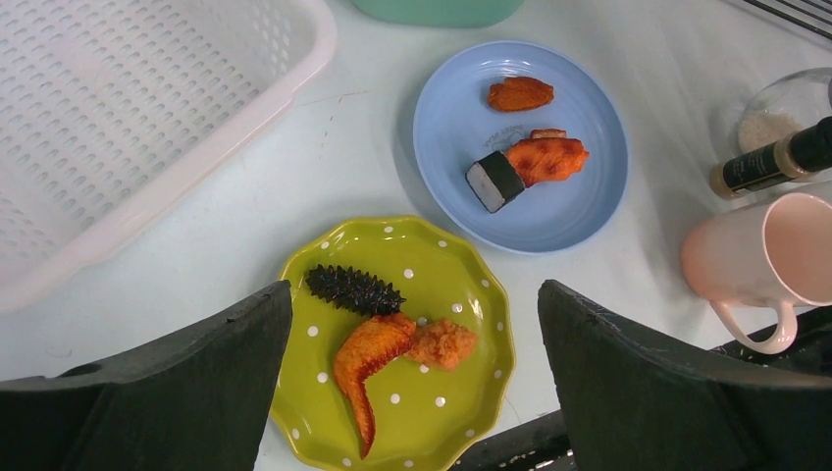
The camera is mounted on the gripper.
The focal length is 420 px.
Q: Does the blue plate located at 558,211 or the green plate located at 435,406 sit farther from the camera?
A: The blue plate, by depth.
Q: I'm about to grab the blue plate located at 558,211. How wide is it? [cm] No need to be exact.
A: 20 centimeters
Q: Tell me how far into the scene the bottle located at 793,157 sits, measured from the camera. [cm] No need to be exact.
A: It's roughly 35 centimeters from the lens.
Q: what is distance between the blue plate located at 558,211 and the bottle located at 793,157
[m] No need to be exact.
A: approx 0.19 meters
